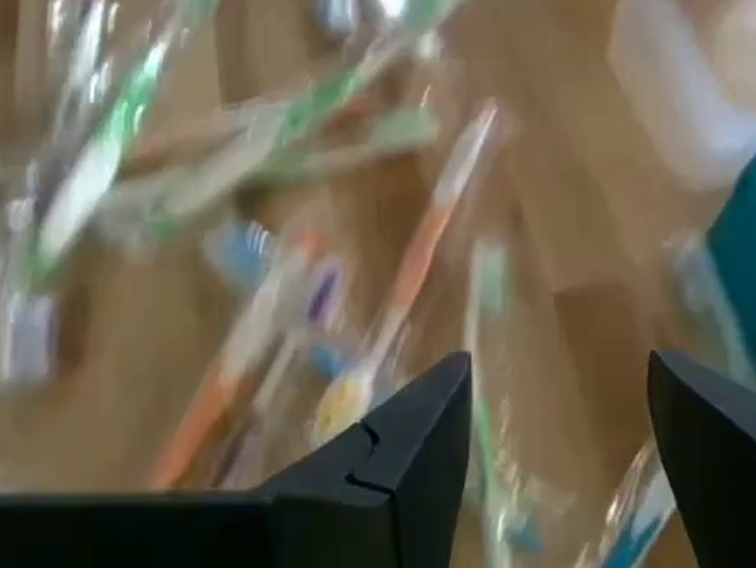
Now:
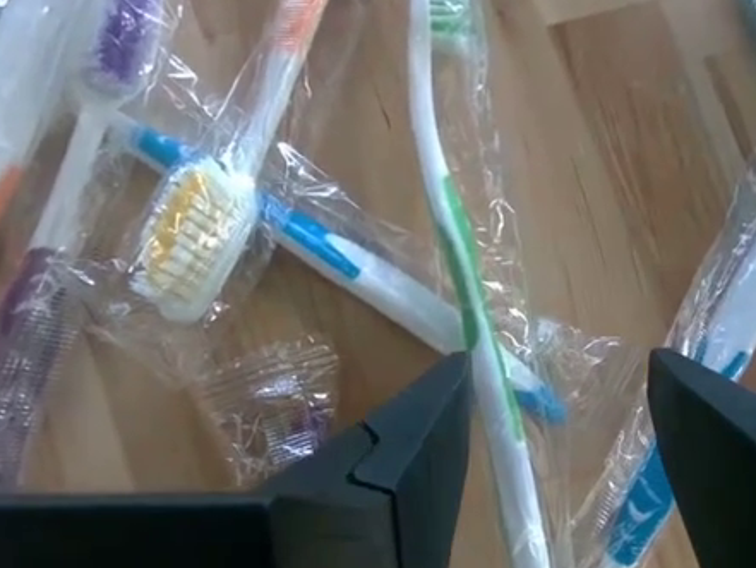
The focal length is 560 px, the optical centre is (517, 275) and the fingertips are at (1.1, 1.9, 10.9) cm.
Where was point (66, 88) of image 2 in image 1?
[282, 324]
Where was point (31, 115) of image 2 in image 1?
[259, 340]
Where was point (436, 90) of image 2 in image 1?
[479, 332]
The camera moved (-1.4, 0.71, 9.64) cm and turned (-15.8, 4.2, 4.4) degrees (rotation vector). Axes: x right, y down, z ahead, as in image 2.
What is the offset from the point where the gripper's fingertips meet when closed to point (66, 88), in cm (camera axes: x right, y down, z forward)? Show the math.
Same point in image 1: (282, 324)
Lens distortion: small
Without the rotation = (282, 324) rotated by (15.8, -4.2, -4.4) degrees = (228, 188)
Shift in x = 228 - 66 = 162 px
Pixels from centre = 228 - 517 = -289 px
Depth = (focal length * move right - pixels from centre * move ahead) / shift = (560 * (-1.4) - (-289) * 9.64) / 162 = (-784 - (-2785.96)) / 162 = 2001.96 / 162 = 12.4 cm
Right of the camera = (x - centre x) * depth / focal length = (66 - 517) * 12.4 / 560 = -10.0 cm
Down from the camera = (y - centre y) * depth / focal length = (88 - 275) * 12.4 / 560 = -4.1 cm
Offset = (right, down, depth) - fingertips = (-10.0, -4.1, 12.4) - (1.1, 1.9, 10.9) = (-11.1, -6.0, 1.5) cm
Between the fingers? no
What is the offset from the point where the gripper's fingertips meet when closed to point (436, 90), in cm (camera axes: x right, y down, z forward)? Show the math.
Same point in image 1: (479, 332)
Lens distortion: small
Without the rotation = (479, 332) rotated by (15.8, -4.2, -4.4) degrees = (435, 181)
Shift in y = 181 - 90 = 91 px
Pixels from centre = 181 - 275 = -94 px
Depth = (focal length * move down - pixels from centre * move ahead) / shift = (560 * 0.71 - (-94) * 9.64) / 91 = (397.6 - (-906.16)) / 91 = 1303.76 / 91 = 14.3 cm
Right of the camera = (x - centre x) * depth / focal length = (436 - 517) * 14.3 / 560 = -2.1 cm
Down from the camera = (y - centre y) * depth / focal length = (90 - 275) * 14.3 / 560 = -4.7 cm
Offset = (right, down, depth) - fingertips = (-2.1, -4.7, 14.3) - (1.1, 1.9, 10.9) = (-3.2, -6.6, 3.4) cm
Between the fingers? no
